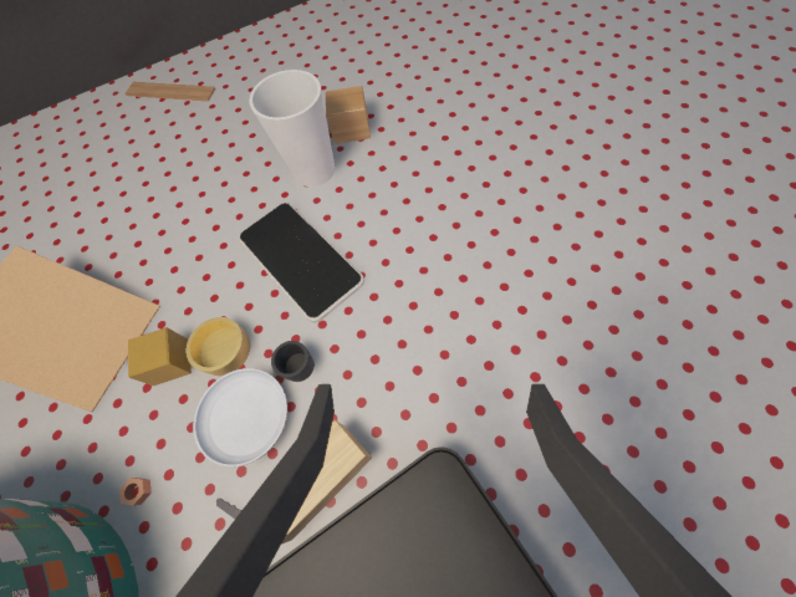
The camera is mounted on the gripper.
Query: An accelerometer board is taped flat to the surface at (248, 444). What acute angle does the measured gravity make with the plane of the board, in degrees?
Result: 90
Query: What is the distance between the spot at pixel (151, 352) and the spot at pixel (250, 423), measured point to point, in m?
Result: 0.11
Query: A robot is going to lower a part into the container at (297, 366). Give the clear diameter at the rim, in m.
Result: 0.03
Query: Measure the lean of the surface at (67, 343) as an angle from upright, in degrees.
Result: 64
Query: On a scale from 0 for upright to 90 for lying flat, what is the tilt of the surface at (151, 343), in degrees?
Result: 90
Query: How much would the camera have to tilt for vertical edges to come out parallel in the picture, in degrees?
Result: 64
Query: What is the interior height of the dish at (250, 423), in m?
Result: 0.01
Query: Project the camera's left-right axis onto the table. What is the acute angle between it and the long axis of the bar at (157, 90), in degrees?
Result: 12
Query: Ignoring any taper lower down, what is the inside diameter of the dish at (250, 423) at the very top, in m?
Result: 0.08
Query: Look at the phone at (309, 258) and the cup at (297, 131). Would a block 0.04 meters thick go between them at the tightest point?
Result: no
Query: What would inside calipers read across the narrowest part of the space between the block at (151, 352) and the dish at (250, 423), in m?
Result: 0.03
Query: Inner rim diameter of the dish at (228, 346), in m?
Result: 0.05
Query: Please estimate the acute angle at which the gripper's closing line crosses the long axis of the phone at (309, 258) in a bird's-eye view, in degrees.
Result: 48
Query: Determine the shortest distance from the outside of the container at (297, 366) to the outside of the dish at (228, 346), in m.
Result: 0.03
